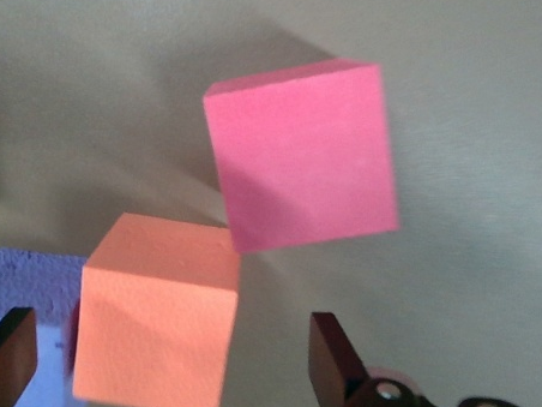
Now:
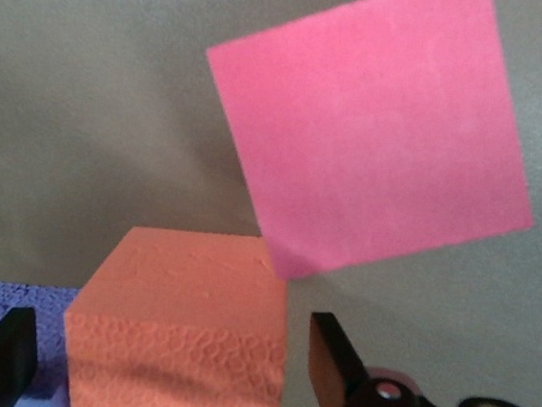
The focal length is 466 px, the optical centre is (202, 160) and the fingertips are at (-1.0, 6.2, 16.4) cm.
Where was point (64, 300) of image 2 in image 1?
[61, 264]
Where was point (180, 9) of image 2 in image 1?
[178, 51]
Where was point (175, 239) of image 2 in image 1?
[158, 224]
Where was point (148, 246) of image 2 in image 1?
[137, 228]
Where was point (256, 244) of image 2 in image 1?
[217, 232]
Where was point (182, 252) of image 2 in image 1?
[163, 234]
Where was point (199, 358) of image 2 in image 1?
[178, 306]
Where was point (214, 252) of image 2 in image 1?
[186, 235]
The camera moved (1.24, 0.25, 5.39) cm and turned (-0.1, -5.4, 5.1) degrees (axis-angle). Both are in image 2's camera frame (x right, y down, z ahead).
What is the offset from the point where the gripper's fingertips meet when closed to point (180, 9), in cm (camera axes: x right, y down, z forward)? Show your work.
Same point in image 1: (178, 51)
Lens distortion: small
With the camera's turn undone = (178, 51) rotated by (0.1, 5.4, -5.1) degrees = (212, 51)
Shift in y = 51 - 9 = 42 px
Pixels from centre = 51 - 160 = -109 px
Depth = (focal length · move down - pixels from centre · move ahead) / shift = (466 · 0.25 - (-109) · 5.39) / 42 = (116.5 - (-587.51)) / 42 = 704.01 / 42 = 16.8 cm
Right of the camera = (x - centre x) · depth / focal length = (180 - 202) · 16.8 / 466 = -0.8 cm
Down from the camera = (y - centre y) · depth / focal length = (9 - 160) · 16.8 / 466 = -5.4 cm
From the fingertips = (right, down, depth) - fingertips = (-0.8, -5.4, 16.8) - (-1.0, 6.2, 16.4) = (0.2, -11.6, 0.4) cm
Between the fingers? no
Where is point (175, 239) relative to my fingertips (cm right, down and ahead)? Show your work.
Same point in image 1: (158, 224)
Lens distortion: small
With the camera's turn undone = (158, 224) rotated by (0.1, 5.4, -5.1) degrees = (208, 225)
Shift in x = 208 - 175 = 33 px
Pixels from centre = 208 - 202 = 6 px
Depth = (focal length · move right - pixels from centre · move ahead) / shift = (466 · 1.24 - 6 · 5.39) / 33 = (577.84 - 32.34) / 33 = 545.5 / 33 = 16.5 cm
Right of the camera = (x - centre x) · depth / focal length = (175 - 202) · 16.5 / 466 = -1.0 cm
Down from the camera = (y - centre y) · depth / focal length = (239 - 160) · 16.5 / 466 = 2.8 cm
From the fingertips = (right, down, depth) - fingertips = (-1.0, 2.8, 16.5) - (-1.0, 6.2, 16.4) = (0.0, -3.4, 0.1) cm
Between the fingers? no
